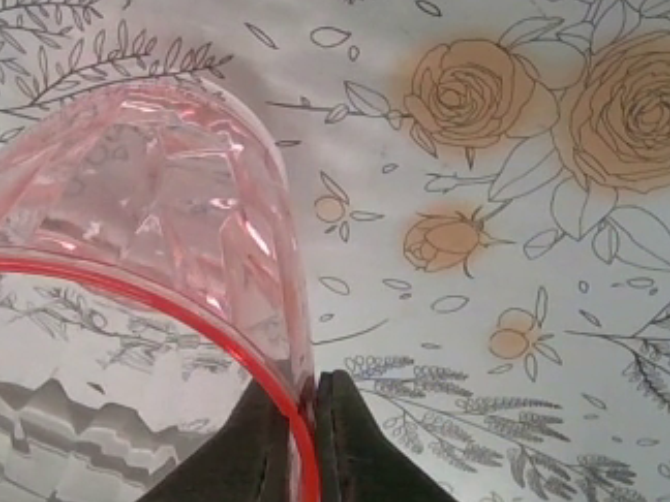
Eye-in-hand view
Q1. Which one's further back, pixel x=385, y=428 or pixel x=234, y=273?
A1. pixel x=385, y=428

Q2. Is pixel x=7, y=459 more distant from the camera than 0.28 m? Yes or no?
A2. no

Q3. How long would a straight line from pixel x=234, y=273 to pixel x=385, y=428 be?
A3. 0.13 m

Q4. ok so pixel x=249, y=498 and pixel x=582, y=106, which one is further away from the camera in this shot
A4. pixel x=582, y=106

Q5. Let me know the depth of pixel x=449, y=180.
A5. 0.20 m

